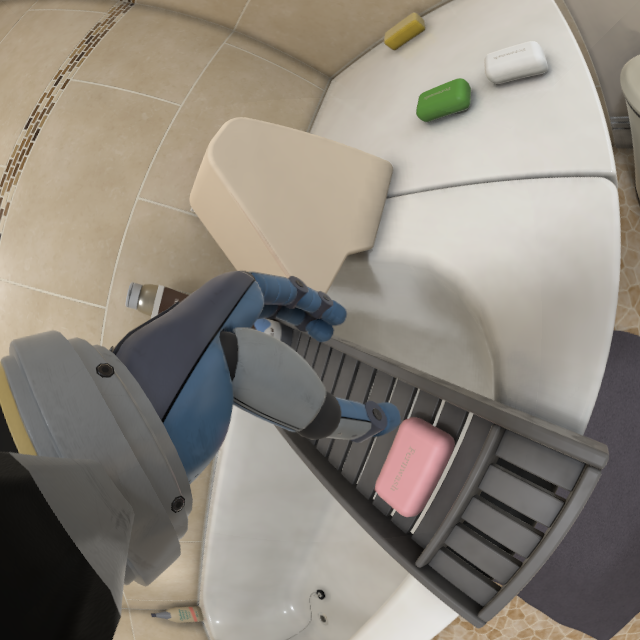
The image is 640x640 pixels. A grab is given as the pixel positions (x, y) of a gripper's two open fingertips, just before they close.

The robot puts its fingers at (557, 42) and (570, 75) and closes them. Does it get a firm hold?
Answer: No

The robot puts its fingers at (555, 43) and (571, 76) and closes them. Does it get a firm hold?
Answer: No

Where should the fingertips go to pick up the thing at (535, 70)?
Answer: [[487, 82], [553, 67]]

